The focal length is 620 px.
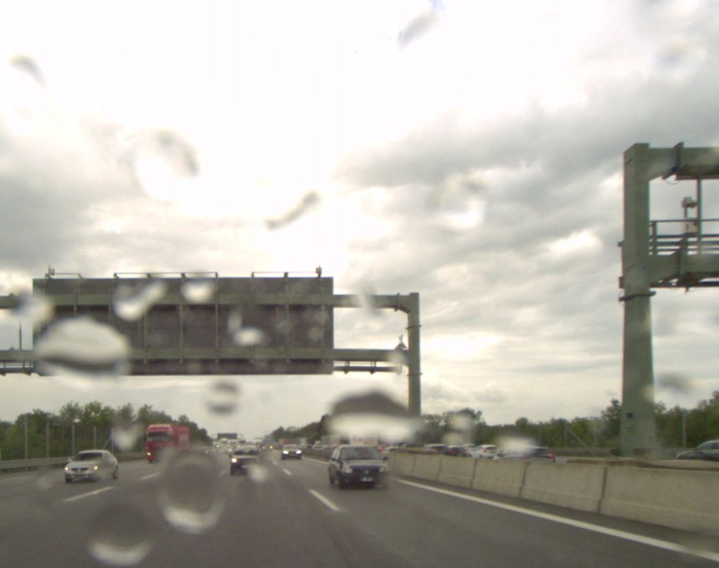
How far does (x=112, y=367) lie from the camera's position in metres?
33.5

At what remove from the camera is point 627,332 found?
16440 millimetres

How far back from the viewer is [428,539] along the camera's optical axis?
386 inches

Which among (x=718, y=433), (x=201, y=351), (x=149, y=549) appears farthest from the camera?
(x=718, y=433)

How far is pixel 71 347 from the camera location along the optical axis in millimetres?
33323

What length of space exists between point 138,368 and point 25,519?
71.4 feet

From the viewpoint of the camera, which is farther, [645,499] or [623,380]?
[623,380]

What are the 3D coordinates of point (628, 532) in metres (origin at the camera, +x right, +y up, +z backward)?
(4.36, -4.08, -10.53)

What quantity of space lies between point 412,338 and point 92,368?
59.1 feet

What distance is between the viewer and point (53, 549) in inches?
350

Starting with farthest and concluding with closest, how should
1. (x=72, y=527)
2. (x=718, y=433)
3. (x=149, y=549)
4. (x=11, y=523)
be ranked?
(x=718, y=433), (x=11, y=523), (x=72, y=527), (x=149, y=549)

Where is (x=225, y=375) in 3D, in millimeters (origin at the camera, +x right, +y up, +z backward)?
(-8005, -5073, -35661)

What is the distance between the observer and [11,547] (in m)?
9.02

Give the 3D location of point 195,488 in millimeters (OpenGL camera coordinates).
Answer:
(-6032, -7196, -21255)

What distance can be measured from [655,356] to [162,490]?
15.5 meters

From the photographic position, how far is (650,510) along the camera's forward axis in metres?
10.9

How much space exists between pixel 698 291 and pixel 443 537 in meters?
11.9

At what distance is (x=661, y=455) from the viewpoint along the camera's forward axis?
594 inches

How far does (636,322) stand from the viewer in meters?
16.2

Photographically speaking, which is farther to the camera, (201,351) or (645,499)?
(201,351)

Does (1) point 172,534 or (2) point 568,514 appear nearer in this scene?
(1) point 172,534

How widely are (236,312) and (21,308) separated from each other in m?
11.9

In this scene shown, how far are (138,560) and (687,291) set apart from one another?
51.7ft
